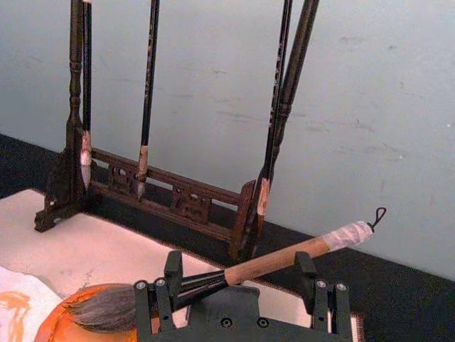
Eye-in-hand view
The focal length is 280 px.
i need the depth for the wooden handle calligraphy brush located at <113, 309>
roughly 239 mm
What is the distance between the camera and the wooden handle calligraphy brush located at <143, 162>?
roughly 313 mm
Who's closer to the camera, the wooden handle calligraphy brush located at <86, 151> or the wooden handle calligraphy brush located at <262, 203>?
the wooden handle calligraphy brush located at <262, 203>
